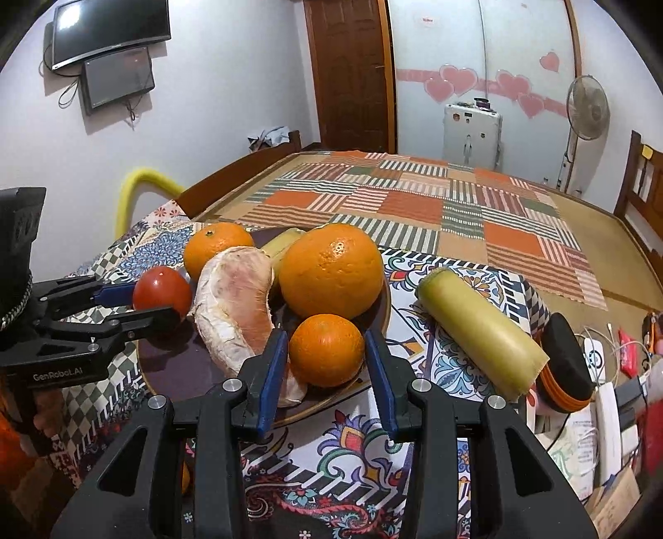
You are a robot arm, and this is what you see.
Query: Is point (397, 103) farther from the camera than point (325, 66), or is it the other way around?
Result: point (325, 66)
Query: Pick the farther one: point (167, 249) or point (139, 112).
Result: point (139, 112)
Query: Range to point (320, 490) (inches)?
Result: about 3.9 in
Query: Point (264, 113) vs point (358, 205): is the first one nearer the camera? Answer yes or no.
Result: no
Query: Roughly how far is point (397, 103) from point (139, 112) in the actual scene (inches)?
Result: about 68.7 in
